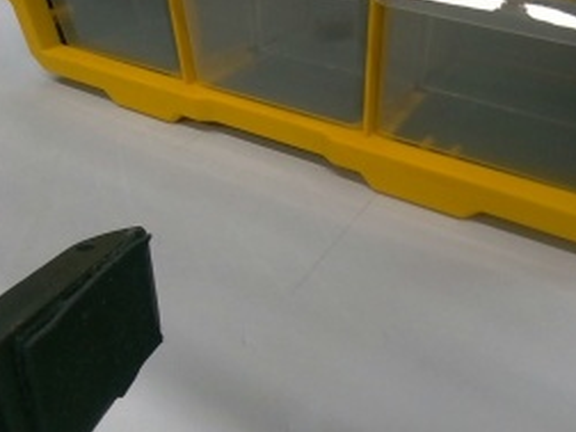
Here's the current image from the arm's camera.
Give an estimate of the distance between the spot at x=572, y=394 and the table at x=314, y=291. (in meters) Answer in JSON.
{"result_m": 0.10}
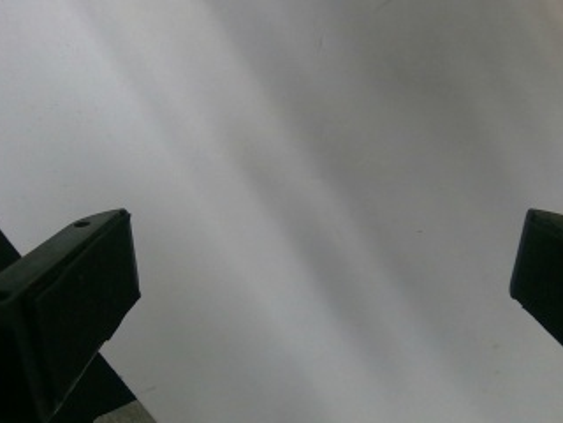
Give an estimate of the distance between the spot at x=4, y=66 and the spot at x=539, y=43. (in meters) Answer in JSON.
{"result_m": 0.25}
